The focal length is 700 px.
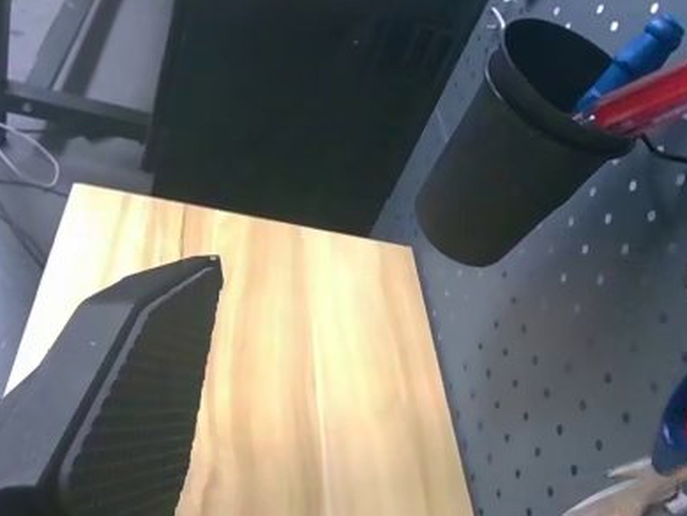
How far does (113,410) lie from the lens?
7.0 centimetres

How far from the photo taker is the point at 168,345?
85 millimetres

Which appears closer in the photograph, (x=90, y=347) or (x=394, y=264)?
(x=90, y=347)

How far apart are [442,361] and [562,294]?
0.521 feet

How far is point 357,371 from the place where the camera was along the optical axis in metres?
0.513

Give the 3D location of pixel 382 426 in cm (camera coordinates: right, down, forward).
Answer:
(2.7, 11.4, 48.4)

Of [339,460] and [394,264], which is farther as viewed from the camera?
[394,264]

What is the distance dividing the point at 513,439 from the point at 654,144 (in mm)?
198

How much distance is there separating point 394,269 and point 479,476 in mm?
205

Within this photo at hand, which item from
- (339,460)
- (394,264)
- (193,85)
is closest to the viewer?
(339,460)

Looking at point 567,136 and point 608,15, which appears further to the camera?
point 608,15

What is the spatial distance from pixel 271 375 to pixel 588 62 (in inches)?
11.25

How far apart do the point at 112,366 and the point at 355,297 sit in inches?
19.55

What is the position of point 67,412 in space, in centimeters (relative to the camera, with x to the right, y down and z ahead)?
(-2.5, 1.4, 6.6)

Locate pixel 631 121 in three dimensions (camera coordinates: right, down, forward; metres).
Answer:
(0.124, -0.059, 0.291)

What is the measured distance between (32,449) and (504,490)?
1.340 ft

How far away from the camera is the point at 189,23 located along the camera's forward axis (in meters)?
0.787

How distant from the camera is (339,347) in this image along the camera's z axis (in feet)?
1.715

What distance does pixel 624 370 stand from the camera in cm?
34.2

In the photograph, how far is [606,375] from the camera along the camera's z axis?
1.164 feet

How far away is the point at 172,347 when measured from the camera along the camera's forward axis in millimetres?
86

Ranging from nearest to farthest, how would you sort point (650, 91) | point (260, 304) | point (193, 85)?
point (650, 91), point (260, 304), point (193, 85)

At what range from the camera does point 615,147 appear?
29.9 centimetres
